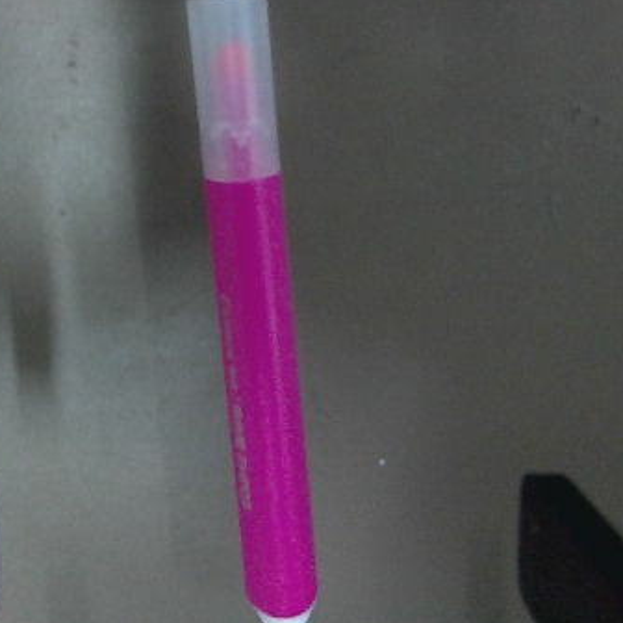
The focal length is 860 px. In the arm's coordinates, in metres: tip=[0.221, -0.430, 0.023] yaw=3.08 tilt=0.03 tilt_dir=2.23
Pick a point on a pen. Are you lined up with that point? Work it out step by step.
Pen: pixel (227, 23)
Where the gripper would land: (245, 462)
Error right in the picture ~ -0.002 m
Error up in the picture ~ 0.087 m
Picture right, in the arm's axes = (cos(yaw), sin(yaw)) = (cos(3.08), sin(3.08)) = (-0.998, 0.062)
Picture up, in the arm's axes = (-sin(yaw), cos(yaw)) = (-0.062, -0.998)
Move = error right * picture right + error up * picture up = -0.002 * (-0.998, 0.062) + 0.087 * (-0.062, -0.998) = (-0.003, -0.087) m
Goal = tip + move = (0.221, -0.430) + (-0.003, -0.087) = (0.218, -0.517) m
Distance to move = sqrt((-0.003)**2 + (-0.087)**2) = 0.087 m
Lined up (within 0.02 m)? 0.087 >= 0.02, so no
